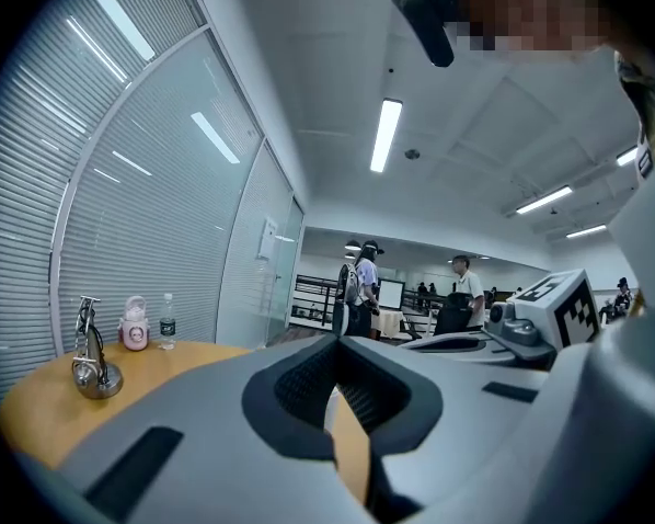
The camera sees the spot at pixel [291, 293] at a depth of 3.2 m.
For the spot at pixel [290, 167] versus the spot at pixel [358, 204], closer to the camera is the spot at pixel [290, 167].
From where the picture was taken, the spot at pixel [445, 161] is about 2.5 m away.
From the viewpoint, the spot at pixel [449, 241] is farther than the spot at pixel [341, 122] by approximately 1.0 m.
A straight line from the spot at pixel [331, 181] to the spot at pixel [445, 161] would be 2.5 m long.
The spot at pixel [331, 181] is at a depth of 3.5 m.
